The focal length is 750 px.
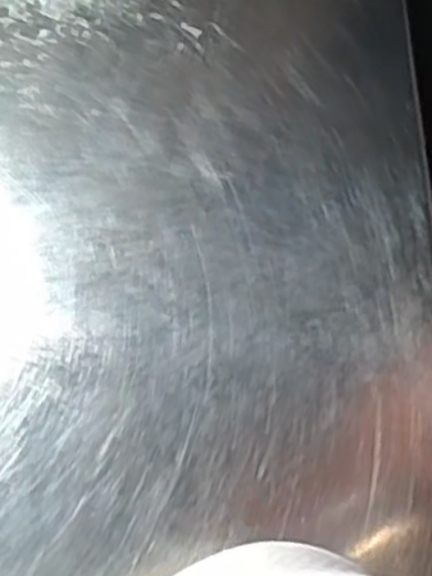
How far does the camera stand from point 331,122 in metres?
0.248

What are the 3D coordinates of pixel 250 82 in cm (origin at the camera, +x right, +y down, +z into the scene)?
(1.2, -6.9, 24.8)

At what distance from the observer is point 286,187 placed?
238mm

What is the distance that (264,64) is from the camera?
0.252 meters

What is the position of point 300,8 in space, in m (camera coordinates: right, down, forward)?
(0.031, -0.101, 0.263)

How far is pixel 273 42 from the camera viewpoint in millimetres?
255

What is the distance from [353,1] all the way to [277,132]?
0.214 feet

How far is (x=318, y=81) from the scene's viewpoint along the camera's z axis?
25.3cm

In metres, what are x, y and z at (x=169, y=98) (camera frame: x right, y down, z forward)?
(-0.015, -0.062, 0.240)

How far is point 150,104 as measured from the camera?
0.239m

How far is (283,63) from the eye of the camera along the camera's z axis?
0.253 meters

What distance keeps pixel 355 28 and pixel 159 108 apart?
0.262 ft

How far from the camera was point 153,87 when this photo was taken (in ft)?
0.792

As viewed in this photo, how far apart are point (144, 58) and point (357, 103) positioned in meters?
0.073

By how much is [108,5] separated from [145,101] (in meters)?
0.041

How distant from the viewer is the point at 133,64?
24.3 cm
